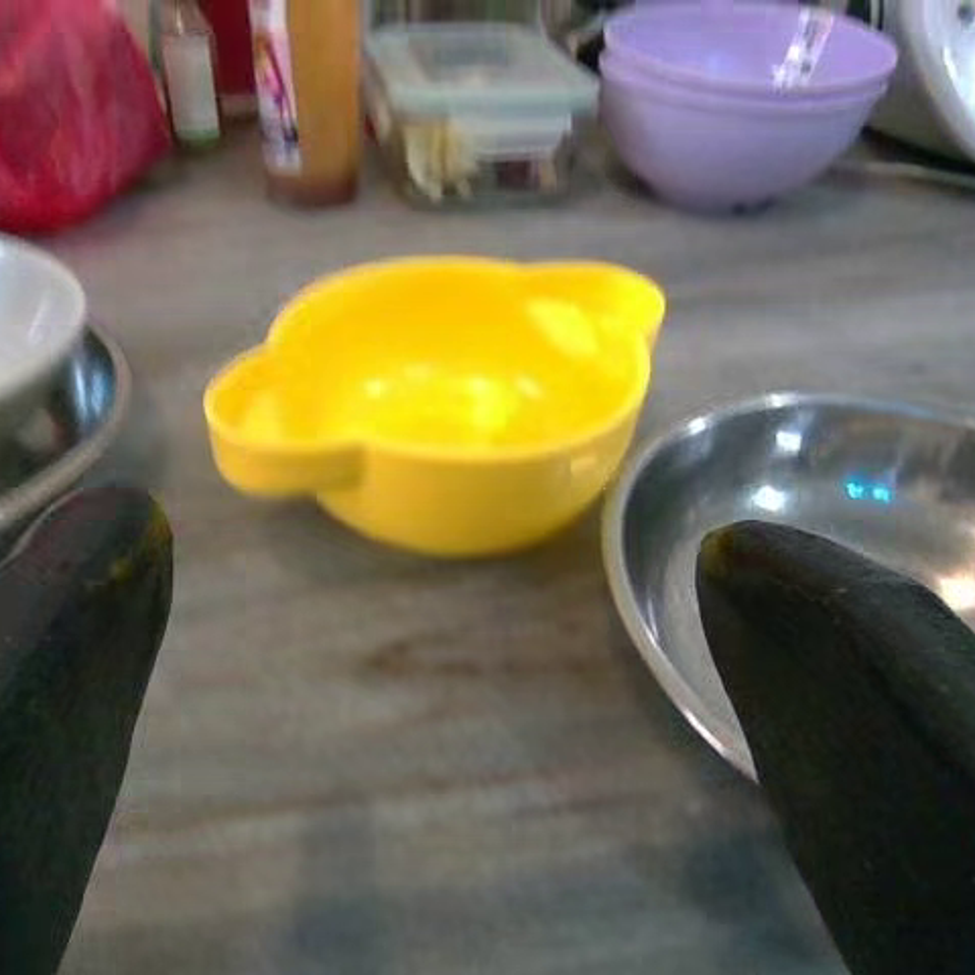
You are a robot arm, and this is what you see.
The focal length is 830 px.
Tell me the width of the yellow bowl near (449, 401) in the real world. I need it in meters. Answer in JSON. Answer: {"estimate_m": 0.111}
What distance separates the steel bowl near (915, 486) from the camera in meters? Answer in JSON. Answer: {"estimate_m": 0.243}
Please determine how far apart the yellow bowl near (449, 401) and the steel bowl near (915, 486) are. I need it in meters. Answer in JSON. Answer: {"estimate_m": 0.142}
